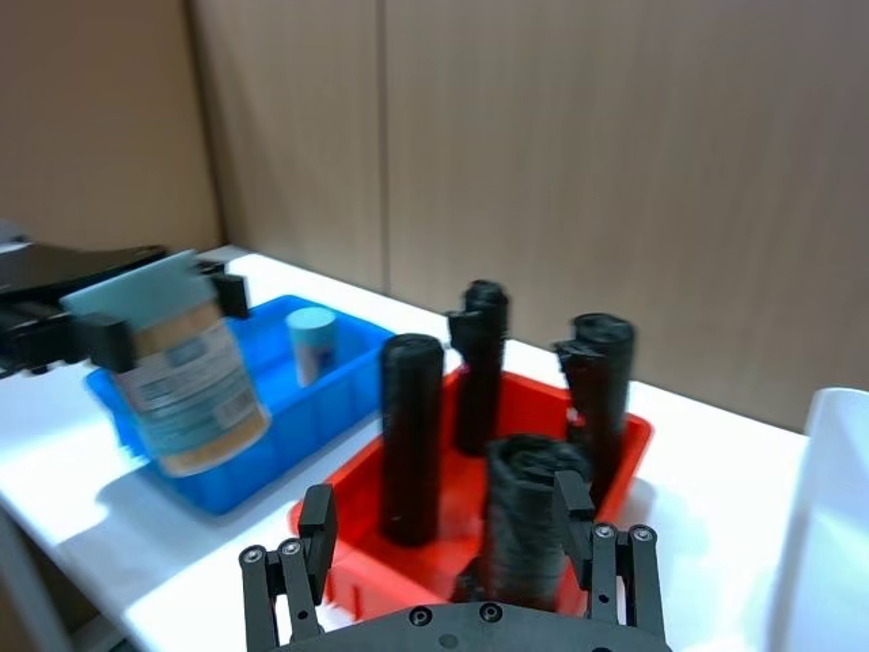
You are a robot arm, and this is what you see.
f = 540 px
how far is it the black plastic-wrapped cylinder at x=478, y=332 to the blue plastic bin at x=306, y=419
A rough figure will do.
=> Around 170mm, point to point.
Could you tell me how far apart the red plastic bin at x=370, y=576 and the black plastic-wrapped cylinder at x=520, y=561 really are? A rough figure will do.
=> Close to 95mm.
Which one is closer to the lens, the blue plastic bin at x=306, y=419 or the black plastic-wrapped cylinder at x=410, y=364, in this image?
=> Closer: the black plastic-wrapped cylinder
